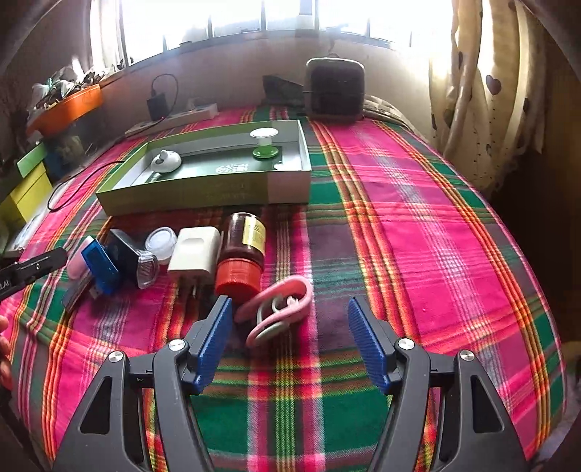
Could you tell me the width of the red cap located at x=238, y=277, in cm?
2.6cm
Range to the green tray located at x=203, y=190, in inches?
7.5in
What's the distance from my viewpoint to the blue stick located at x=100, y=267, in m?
0.137m
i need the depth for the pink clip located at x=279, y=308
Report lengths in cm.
12.5cm
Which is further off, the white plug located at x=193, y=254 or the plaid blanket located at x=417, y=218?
The plaid blanket
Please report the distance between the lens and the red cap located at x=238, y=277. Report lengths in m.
0.122m
